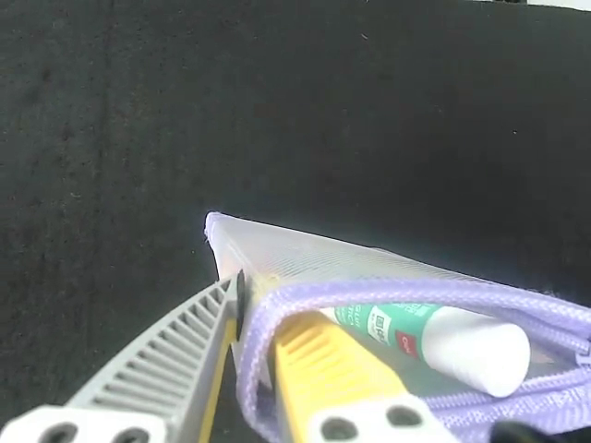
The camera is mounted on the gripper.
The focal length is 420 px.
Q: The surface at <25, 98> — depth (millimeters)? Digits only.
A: 336
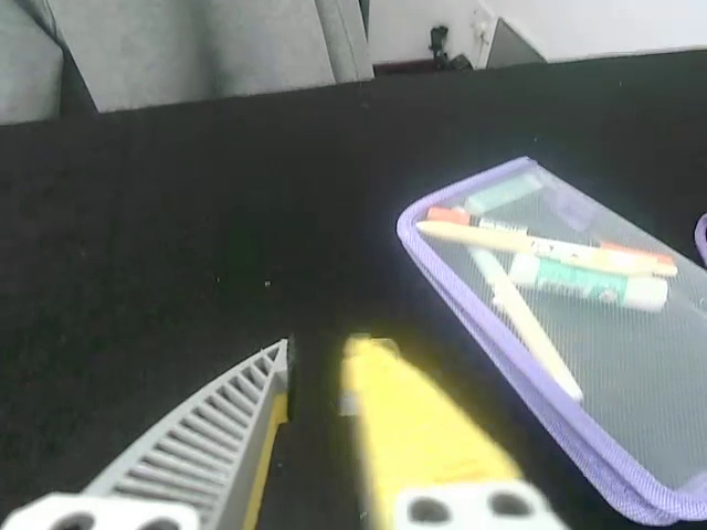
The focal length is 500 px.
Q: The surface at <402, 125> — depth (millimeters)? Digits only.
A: 456
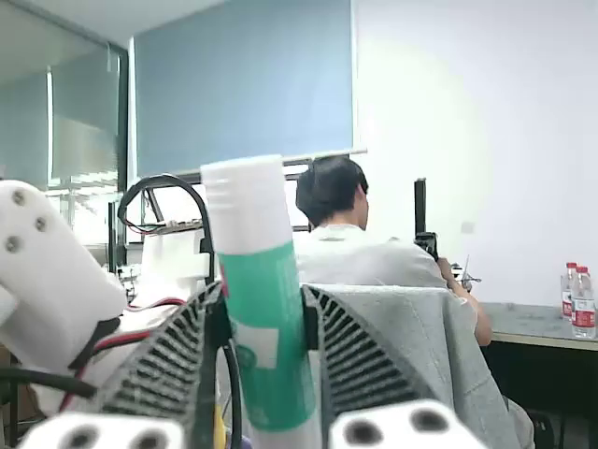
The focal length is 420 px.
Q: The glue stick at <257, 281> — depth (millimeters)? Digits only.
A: 115
